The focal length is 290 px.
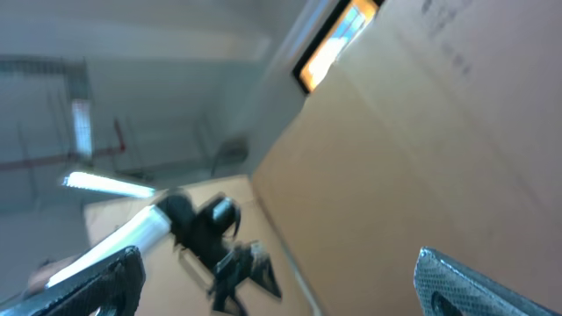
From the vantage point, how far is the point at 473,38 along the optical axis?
1.719 ft

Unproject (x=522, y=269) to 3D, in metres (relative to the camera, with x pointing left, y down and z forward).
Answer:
(-0.465, 0.216, 0.539)

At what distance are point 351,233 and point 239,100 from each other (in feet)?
8.75

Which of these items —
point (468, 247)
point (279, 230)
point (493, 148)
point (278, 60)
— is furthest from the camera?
point (278, 60)

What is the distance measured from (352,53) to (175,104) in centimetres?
276.4

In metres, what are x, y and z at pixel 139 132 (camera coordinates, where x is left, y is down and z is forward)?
(1.602, -0.275, 3.265)

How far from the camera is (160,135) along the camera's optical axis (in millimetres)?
3478

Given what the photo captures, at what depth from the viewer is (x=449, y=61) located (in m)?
0.56

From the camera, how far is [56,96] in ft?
7.96

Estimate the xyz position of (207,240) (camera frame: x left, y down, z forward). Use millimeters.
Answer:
(131, 154, 528)

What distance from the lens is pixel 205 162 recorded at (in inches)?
151.29

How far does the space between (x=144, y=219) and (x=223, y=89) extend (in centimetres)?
294.7

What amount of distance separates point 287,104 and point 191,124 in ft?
4.21

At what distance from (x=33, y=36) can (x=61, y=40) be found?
0.15 m

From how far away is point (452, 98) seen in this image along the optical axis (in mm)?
568

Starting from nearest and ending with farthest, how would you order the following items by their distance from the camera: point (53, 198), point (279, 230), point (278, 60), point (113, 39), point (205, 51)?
point (279, 230), point (113, 39), point (205, 51), point (278, 60), point (53, 198)

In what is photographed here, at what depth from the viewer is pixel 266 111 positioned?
10.352 feet

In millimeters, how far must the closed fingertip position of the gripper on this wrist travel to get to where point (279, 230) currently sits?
1011

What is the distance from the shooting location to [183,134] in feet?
12.12

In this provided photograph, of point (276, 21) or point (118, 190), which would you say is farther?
point (118, 190)

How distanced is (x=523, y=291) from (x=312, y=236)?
54.3 cm

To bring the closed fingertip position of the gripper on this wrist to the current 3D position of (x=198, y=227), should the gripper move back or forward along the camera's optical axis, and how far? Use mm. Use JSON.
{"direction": "forward", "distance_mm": 436}

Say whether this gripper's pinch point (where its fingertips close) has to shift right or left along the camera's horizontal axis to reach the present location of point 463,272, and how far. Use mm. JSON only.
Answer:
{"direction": "right", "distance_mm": 48}

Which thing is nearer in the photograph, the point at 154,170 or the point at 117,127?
the point at 117,127

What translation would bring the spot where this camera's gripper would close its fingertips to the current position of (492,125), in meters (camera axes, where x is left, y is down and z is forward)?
(-0.401, -0.095, 0.434)

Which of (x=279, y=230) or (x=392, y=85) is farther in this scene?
(x=279, y=230)

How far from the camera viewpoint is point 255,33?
2750 mm
